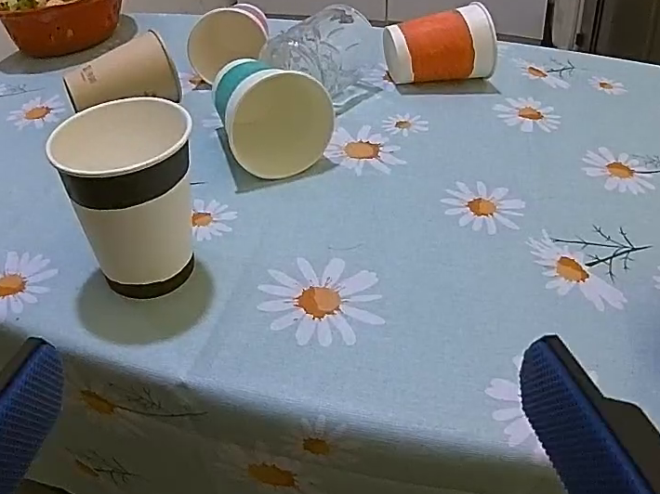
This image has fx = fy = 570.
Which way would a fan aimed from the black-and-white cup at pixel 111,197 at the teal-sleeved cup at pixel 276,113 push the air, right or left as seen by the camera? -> right
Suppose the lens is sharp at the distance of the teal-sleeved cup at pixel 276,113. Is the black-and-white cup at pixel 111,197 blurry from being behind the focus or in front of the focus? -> in front of the focus
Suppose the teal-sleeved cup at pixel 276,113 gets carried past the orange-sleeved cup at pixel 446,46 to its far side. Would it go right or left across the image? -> right
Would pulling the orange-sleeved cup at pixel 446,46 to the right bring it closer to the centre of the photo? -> no
